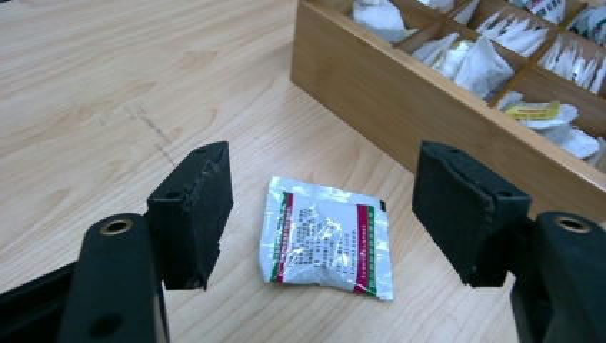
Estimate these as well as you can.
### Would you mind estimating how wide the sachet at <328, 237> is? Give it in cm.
About 8.1 cm.

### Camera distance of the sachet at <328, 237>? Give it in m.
About 0.190 m.

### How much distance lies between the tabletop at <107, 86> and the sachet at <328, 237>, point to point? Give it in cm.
About 21.9 cm.

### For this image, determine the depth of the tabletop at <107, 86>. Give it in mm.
About 256 mm.

